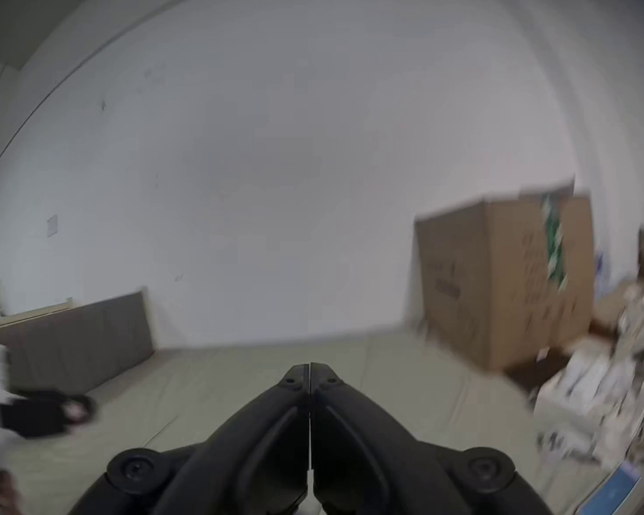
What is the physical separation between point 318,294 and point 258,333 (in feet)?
1.24

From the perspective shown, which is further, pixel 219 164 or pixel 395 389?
pixel 219 164

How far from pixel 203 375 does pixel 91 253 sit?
1.31 m

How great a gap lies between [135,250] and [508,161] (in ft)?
7.45

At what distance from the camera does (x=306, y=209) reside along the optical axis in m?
1.20

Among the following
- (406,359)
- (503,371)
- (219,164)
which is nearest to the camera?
(503,371)

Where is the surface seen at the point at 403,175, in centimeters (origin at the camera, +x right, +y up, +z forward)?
(40.8, 40.7, 116.7)

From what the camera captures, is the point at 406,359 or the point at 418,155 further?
the point at 418,155

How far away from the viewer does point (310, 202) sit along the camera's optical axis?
47.02 inches

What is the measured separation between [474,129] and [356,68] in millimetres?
735

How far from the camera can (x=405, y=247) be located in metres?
1.19

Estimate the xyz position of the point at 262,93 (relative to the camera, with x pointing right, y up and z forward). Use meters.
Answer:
(-0.316, 0.909, 1.168)

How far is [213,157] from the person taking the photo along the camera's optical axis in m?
1.20

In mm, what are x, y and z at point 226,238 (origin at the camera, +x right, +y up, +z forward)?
(-487, 99, 1220)

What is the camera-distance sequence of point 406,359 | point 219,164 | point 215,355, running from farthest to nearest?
point 219,164
point 215,355
point 406,359

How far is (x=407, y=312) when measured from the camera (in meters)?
1.20

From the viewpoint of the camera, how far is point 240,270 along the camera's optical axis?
1223mm

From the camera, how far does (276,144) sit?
1.18 m

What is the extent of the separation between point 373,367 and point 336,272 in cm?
51.9

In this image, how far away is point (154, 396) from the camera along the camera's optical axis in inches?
26.67

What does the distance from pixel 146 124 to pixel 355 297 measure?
1675mm

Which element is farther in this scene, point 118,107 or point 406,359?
point 118,107

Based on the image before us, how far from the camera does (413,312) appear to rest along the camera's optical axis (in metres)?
1.20
